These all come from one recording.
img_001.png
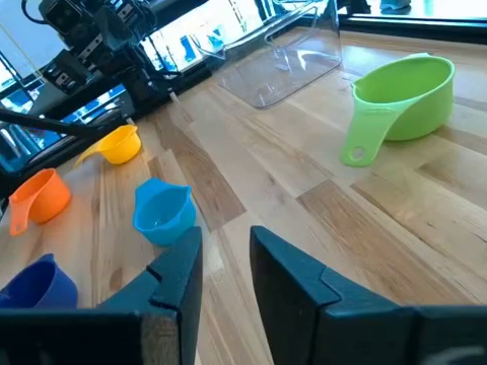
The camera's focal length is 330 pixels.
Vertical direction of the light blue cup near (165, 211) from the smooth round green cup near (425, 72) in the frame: down
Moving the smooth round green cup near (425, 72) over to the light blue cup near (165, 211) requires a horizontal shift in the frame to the left.
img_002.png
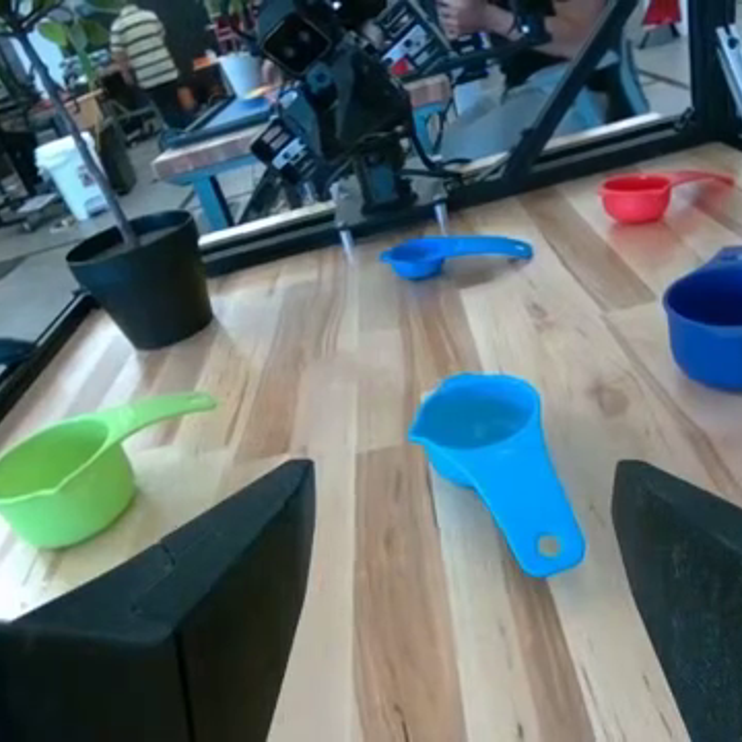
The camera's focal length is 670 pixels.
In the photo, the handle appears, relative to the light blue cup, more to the left.
